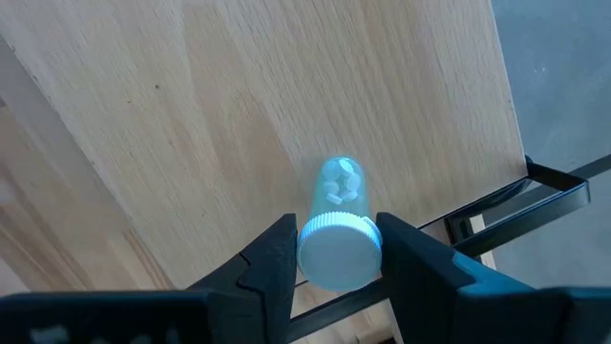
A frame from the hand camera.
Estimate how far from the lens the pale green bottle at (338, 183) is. 126 millimeters.
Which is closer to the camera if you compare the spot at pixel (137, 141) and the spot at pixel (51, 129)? The spot at pixel (137, 141).
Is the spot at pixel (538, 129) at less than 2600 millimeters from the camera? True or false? True.
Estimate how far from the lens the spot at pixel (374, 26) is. 138 millimeters.
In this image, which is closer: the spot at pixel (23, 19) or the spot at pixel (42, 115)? The spot at pixel (23, 19).
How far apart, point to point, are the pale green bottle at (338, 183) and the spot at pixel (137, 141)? 89 millimeters.
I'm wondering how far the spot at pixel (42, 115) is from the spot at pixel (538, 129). 1549 millimeters.
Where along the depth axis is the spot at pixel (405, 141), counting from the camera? 157 millimeters.
